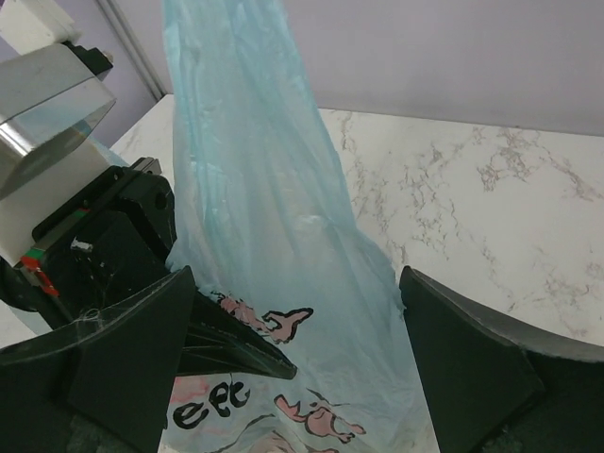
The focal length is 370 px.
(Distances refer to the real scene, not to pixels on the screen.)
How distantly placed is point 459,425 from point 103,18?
950 millimetres

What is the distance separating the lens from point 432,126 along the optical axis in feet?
1.951

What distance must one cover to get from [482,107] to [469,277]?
0.303 meters

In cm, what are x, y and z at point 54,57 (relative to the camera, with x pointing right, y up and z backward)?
(-7.6, 5.3, -11.3)

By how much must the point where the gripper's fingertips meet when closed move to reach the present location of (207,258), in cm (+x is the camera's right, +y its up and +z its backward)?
(-3.8, 0.8, -1.0)

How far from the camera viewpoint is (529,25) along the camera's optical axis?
46.2 centimetres

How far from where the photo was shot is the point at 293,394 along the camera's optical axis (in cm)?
21.1

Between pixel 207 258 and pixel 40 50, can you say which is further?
pixel 207 258

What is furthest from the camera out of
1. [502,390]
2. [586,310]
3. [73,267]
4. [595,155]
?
[595,155]

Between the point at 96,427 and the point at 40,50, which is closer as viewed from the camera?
the point at 96,427

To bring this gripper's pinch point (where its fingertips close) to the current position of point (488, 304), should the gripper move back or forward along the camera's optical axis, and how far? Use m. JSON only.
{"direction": "forward", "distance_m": 0.249}

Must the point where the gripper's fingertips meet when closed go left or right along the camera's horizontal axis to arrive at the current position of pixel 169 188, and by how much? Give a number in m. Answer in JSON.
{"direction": "left", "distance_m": 0.059}

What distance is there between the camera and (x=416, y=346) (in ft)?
0.438

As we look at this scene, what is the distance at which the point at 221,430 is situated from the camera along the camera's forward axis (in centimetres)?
23.1

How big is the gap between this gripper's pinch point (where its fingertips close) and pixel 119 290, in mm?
72

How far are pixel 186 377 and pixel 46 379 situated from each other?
151 millimetres

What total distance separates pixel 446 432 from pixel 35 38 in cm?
17.2

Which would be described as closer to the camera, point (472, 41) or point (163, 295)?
point (163, 295)

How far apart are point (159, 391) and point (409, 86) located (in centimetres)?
60.8

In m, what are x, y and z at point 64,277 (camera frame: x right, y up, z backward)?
(-0.090, -0.019, -0.139)

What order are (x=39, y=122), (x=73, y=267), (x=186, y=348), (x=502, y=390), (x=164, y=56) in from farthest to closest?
(x=164, y=56)
(x=186, y=348)
(x=73, y=267)
(x=39, y=122)
(x=502, y=390)

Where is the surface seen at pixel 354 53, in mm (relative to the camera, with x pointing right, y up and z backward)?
(89, 286, -603)

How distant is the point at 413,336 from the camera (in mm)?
136

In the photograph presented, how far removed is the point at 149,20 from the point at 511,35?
0.672m

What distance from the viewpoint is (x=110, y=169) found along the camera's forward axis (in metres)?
0.167

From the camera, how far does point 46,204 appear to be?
5.71 inches

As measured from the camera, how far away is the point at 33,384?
6.2 centimetres
